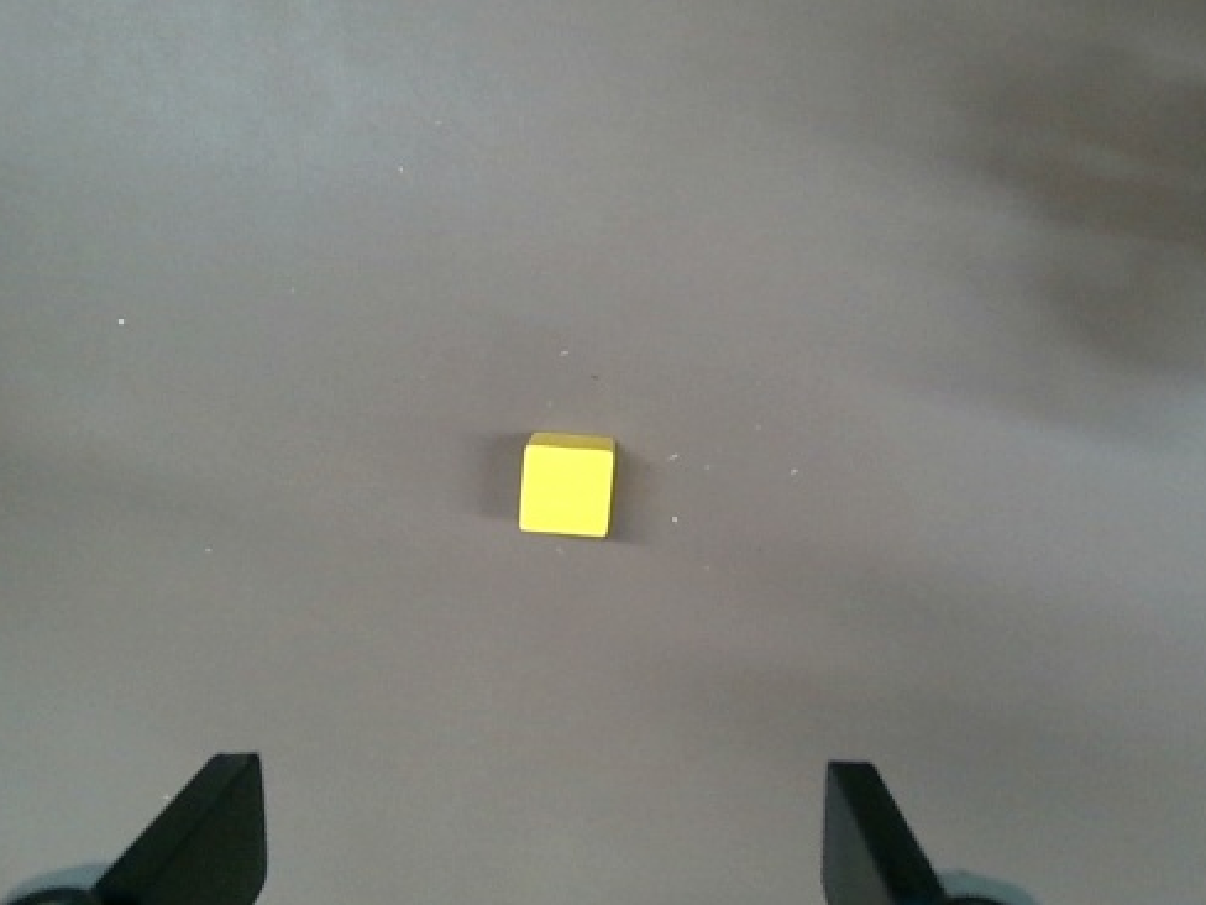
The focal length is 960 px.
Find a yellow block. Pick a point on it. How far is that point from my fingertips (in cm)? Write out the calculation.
Where the fingertips would meet: pixel (553, 785), depth ≈ 16.4 cm
Yellow block: pixel (569, 471), depth ≈ 52.9 cm
Ahead = object depth − fingertip depth = 52.9 − 16.4 = 36.5 cm
Right of the fingertips ≈ -1.5 cm
Down from the fingertips ≈ -4.1 cm
Straight-line distance = √(ahead² + right² + down²) = √(36.5² + (-1.5)² + (-4.1)²) = 36.8 cm
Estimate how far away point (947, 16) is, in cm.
53.3
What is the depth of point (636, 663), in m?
0.598
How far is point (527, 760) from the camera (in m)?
0.609
